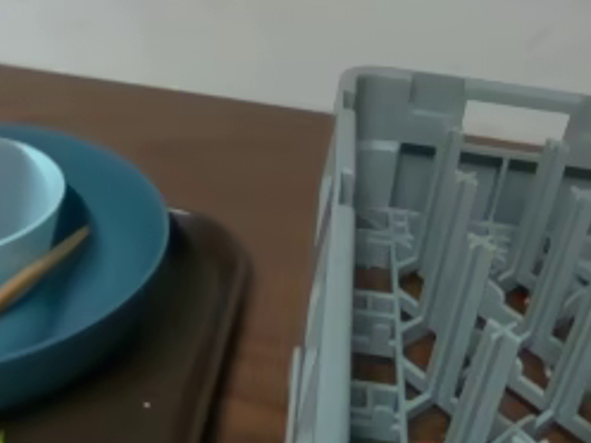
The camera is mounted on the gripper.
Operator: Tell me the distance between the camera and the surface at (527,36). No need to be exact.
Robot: 57cm
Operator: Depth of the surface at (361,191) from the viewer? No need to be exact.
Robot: 45cm
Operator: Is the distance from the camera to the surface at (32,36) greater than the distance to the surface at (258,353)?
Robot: yes
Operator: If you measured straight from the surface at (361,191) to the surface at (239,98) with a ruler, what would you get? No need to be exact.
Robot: 20cm
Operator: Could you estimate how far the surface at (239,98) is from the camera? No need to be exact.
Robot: 62cm
